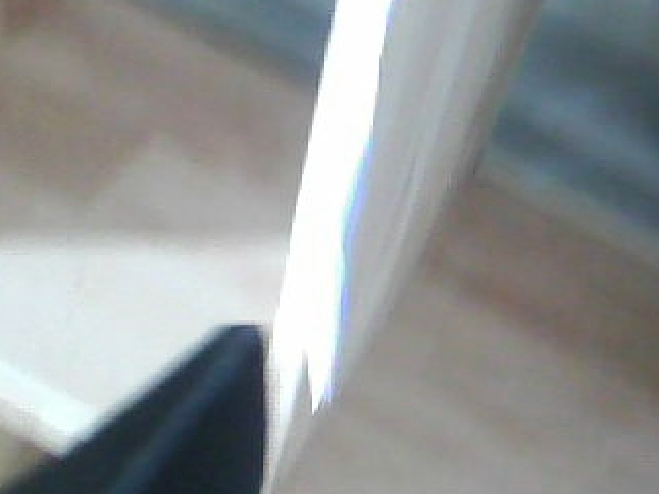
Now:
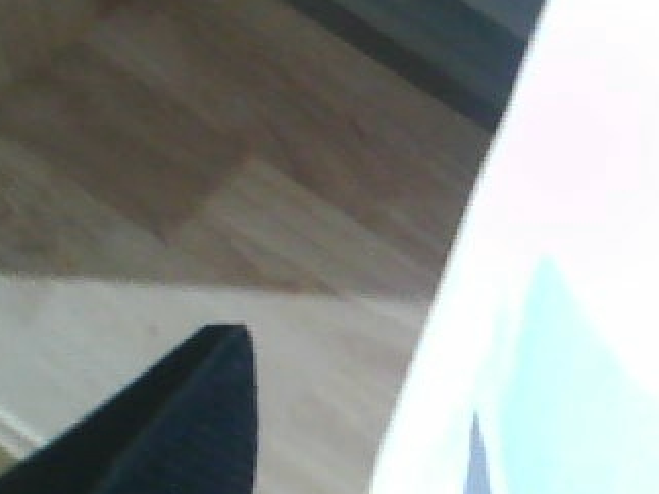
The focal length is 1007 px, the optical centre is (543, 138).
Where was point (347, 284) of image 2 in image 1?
[244, 238]
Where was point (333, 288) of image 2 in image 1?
[232, 241]
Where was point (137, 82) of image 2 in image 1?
[46, 88]
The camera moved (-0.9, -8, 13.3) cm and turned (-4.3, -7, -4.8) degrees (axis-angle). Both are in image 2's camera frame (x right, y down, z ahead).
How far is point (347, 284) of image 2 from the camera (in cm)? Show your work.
In image 1: (244, 238)
Lens distortion: small
With the camera's turn undone = (244, 238) rotated by (4.3, 7, 4.8) degrees = (371, 141)
Shift in y = 141 - 284 = -143 px
Pixels from centre = 141 - 138 = 3 px
Depth = (focal length · move down - pixels from centre · move ahead) / shift = (1007 · (-8) - 3 · 13.3) / (-143) = (-8056 - 39.9) / (-143) = -8095.9 / (-143) = 56.6 cm
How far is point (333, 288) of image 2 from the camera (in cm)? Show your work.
In image 1: (232, 241)
Lens distortion: small
With the camera's turn undone = (232, 241) rotated by (4.3, 7, 4.8) degrees = (359, 143)
Shift in y = 143 - 288 = -145 px
Pixels from centre = 143 - 138 = 5 px
Depth = (focal length · move down - pixels from centre · move ahead) / shift = (1007 · (-8) - 5 · 13.3) / (-145) = (-8056 - 66.5) / (-145) = -8122.5 / (-145) = 56.0 cm
